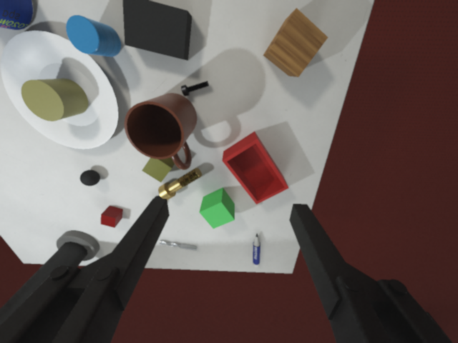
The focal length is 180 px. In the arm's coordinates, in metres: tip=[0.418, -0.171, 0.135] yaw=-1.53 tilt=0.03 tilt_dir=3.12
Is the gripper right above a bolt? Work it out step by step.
Bolt: at (193, 88)
Going straight down, the gripper lands at: (233, 120)
Error right in the image ≈ -0.060 m
Error up in the image ≈ 0.047 m
Image right, in the arm's axes = (cos(yaw), sin(yaw)) = (cos(-1.53), sin(-1.53)) = (0.041, -0.999)
Image up, in the arm's axes = (-sin(yaw), cos(yaw)) = (0.999, 0.041)
Move = error right · image right + error up · image up = -0.060 · (0.041, -0.999) + 0.047 · (0.999, 0.041) = (0.044, 0.062) m
Target = tip + move = (0.418, -0.171) + (0.044, 0.062) = (0.462, -0.109) m
Distance to move = √(0.044² + 0.062²) = 0.076 m
Lined up (within 0.02 m)? 0.076 ≥ 0.02, so no
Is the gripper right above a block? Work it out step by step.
Block: at (295, 44)
Going straight down, the gripper lands at: (233, 120)
Error right in the image ≈ 0.068 m
Error up in the image ≈ 0.100 m
Image right, in the arm's axes = (cos(yaw), sin(yaw)) = (cos(-1.53), sin(-1.53)) = (0.041, -0.999)
Image up, in the arm's axes = (-sin(yaw), cos(yaw)) = (0.999, 0.041)
Move = error right · image right + error up · image up = 0.068 · (0.041, -0.999) + 0.100 · (0.999, 0.041) = (0.103, -0.064) m
Target = tip + move = (0.418, -0.171) + (0.103, -0.064) = (0.521, -0.235) m
Distance to move = √(0.103² + (-0.064)²) = 0.121 m
Lined up (within 0.02 m)? 0.121 ≥ 0.02, so no
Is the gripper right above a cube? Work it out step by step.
Cube: at (217, 208)
Going straight down, the gripper lands at: (233, 120)
Error right in the image ≈ -0.022 m
Error up in the image ≈ -0.146 m
Image right, in the arm's axes = (cos(yaw), sin(yaw)) = (cos(-1.53), sin(-1.53)) = (0.041, -0.999)
Image up, in the arm's axes = (-sin(yaw), cos(yaw)) = (0.999, 0.041)
Move = error right · image right + error up · image up = -0.022 · (0.041, -0.999) + (-0.146) · (0.999, 0.041) = (-0.147, 0.016) m
Target = tip + move = (0.418, -0.171) + (-0.147, 0.016) = (0.271, -0.155) m
Distance to move = √((-0.147)² + 0.016²) = 0.148 m
Lined up (within 0.02 m)? 0.148 ≥ 0.02, so no
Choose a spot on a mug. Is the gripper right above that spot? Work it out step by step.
Mug: at (162, 127)
Going straight down, the gripper lands at: (233, 120)
Error right in the image ≈ -0.119 m
Error up in the image ≈ -0.014 m
Image right, in the arm's axes = (cos(yaw), sin(yaw)) = (cos(-1.53), sin(-1.53)) = (0.041, -0.999)
Image up, in the arm's axes = (-sin(yaw), cos(yaw)) = (0.999, 0.041)
Move = error right · image right + error up · image up = -0.119 · (0.041, -0.999) + (-0.014) · (0.999, 0.041) = (-0.019, 0.118) m
Target = tip + move = (0.418, -0.171) + (-0.019, 0.118) = (0.399, -0.053) m
Distance to move = √((-0.019)² + 0.118²) = 0.120 m
Lined up (within 0.02 m)? 0.120 ≥ 0.02, so no
